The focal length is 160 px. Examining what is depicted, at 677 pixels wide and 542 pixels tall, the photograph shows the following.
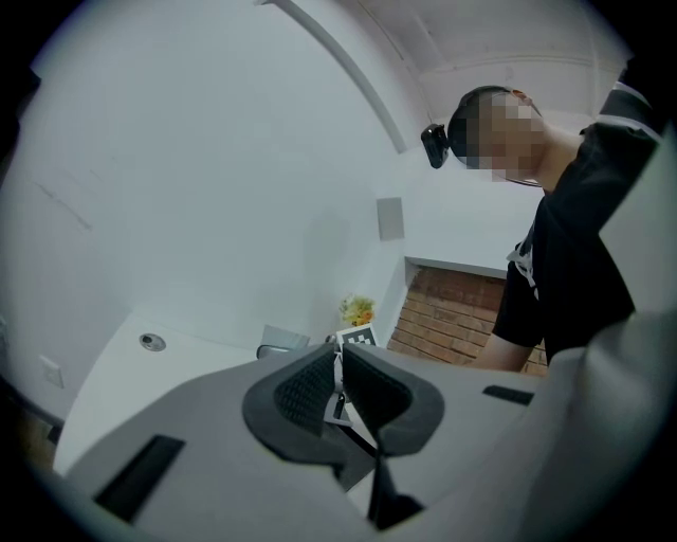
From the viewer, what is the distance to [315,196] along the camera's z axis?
0.559 metres

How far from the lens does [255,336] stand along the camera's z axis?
0.481m

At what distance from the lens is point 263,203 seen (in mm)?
442

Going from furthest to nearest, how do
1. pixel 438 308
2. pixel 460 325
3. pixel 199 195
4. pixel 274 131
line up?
pixel 438 308 → pixel 460 325 → pixel 274 131 → pixel 199 195

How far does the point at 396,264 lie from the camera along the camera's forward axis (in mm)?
744

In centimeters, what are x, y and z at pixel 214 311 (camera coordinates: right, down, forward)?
(-35.8, 12.0, 38.9)

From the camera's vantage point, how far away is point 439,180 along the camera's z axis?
2.700ft

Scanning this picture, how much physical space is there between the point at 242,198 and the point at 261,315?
0.371m

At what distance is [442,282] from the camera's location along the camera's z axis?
0.743 m

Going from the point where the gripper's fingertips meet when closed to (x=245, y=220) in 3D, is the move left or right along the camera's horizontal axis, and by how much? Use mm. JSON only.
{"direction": "left", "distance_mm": 275}

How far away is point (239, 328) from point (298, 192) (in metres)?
0.493

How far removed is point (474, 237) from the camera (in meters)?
0.586

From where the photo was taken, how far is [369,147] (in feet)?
2.303

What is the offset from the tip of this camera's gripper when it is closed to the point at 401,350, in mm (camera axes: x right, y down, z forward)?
(313, 355, 619)

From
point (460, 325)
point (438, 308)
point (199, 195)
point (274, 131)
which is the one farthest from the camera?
point (438, 308)

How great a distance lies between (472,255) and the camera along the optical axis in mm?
569

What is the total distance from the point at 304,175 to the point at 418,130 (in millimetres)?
1106

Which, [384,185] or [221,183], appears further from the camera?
[384,185]

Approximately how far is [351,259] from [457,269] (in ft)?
1.661

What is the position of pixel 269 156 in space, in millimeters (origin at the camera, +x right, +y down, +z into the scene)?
(-215, -359, 417)

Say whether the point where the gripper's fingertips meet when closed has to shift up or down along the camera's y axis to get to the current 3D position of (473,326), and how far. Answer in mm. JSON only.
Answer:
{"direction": "down", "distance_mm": 198}

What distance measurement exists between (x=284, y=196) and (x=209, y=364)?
591 mm

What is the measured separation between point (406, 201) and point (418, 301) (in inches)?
20.36

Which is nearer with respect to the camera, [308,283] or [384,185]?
[308,283]

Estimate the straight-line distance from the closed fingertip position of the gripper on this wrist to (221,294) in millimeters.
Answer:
450

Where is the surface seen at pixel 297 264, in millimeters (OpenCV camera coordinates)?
(-143, -22, 557)

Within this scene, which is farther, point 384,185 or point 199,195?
point 384,185
